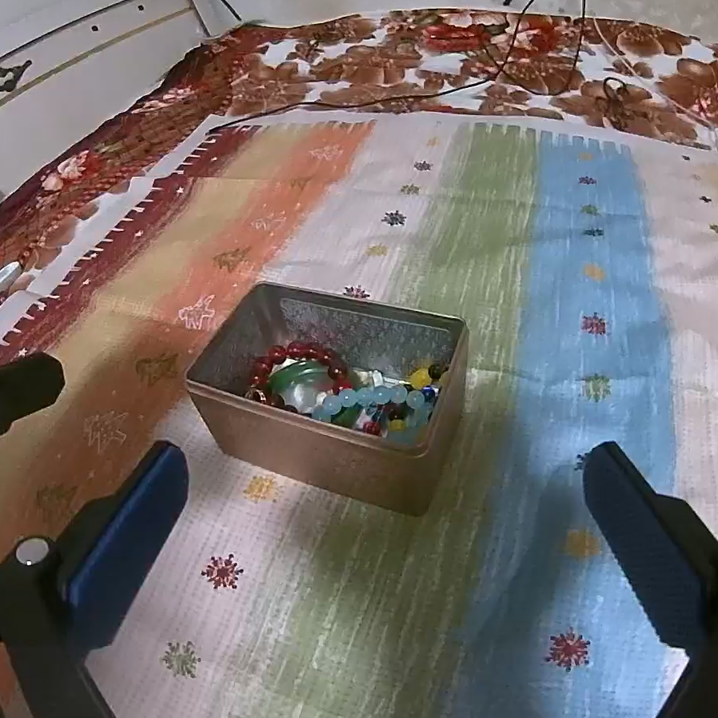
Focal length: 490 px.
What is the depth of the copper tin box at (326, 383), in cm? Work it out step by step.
Real span ≈ 11.3 cm
Endpoints: (298, 480), (351, 298)
Apparent span = √((351 - 298)² + (480 - 298)²) = 190 px
Depth = focal length · real span / apparent span = 490 · 11.3 / 190 = 29.1 cm
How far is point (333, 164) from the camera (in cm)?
56.8
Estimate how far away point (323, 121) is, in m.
0.672
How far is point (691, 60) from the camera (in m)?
0.662
